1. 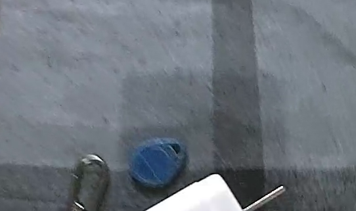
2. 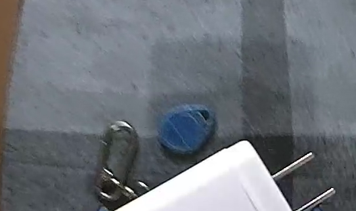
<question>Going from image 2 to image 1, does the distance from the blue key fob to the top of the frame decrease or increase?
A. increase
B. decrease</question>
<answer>A. increase</answer>
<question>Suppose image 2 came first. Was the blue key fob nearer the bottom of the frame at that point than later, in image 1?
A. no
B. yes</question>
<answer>A. no</answer>
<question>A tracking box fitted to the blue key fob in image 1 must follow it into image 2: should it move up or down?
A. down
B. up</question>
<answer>B. up</answer>
